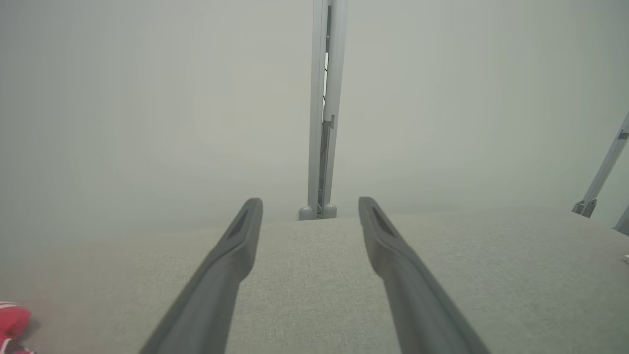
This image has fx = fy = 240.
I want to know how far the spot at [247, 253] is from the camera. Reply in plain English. Seen from the camera, the spot at [247, 253] lies at a depth of 82 mm.
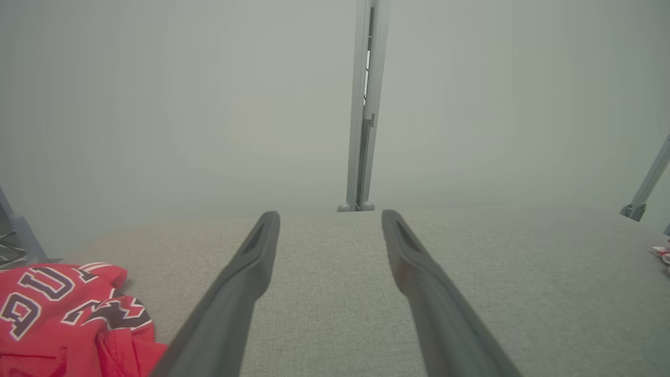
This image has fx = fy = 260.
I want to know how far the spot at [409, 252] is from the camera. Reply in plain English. Seen from the camera, the spot at [409, 252] lies at a depth of 82 mm.
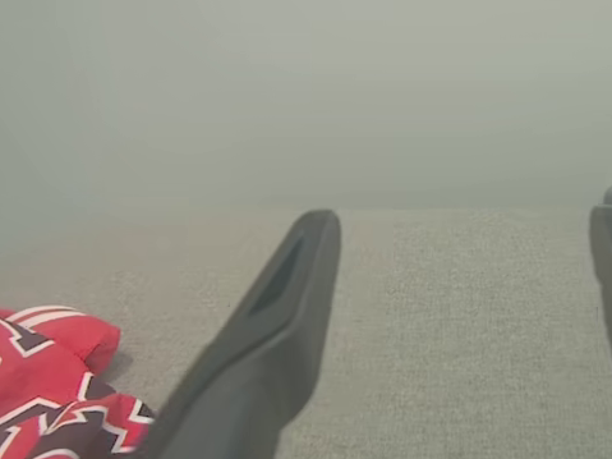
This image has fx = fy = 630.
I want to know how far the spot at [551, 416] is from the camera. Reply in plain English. Seen from the camera, the spot at [551, 416] lies at a depth of 253 mm.
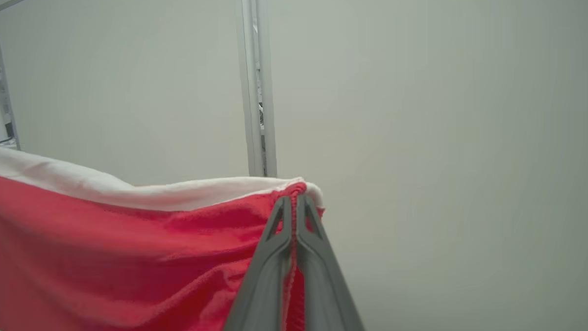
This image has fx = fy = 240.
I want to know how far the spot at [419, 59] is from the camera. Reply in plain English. Seen from the camera, the spot at [419, 59] lies at a depth of 493 mm.
